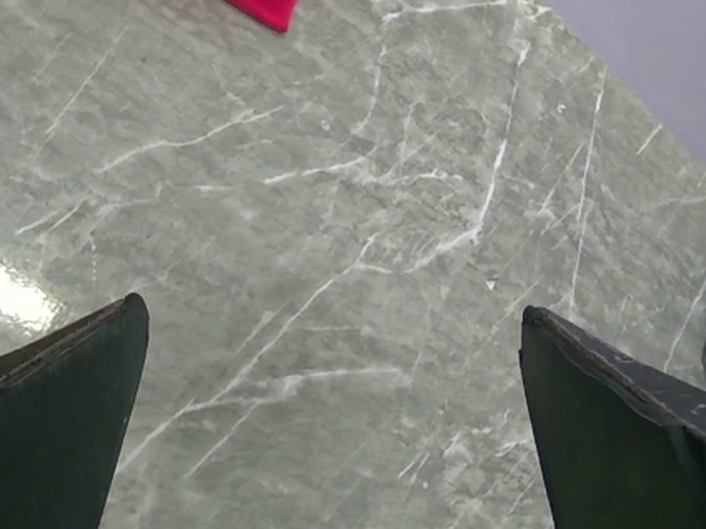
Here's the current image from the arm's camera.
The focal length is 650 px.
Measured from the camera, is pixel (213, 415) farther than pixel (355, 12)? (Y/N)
N
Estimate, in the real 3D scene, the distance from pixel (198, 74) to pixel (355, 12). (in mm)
143 mm
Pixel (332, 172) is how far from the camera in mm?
About 451 mm.
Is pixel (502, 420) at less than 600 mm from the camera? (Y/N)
Y
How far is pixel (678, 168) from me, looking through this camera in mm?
The depth is 668 mm.
